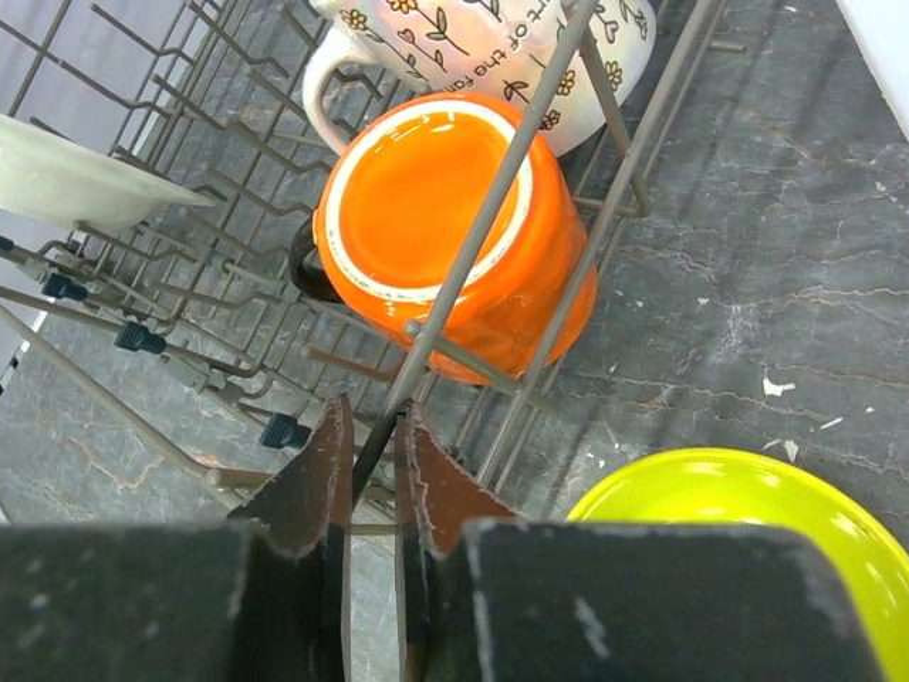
Looking from the gripper camera, is the patterned mug @ (459,46) or the orange mug @ (409,181) the one farther from the fingertips?
=> The patterned mug
Considering only straight-line distance, is the lime-green bowl @ (702,483) within 0.3 m of the gripper's fingertips?
=> Yes
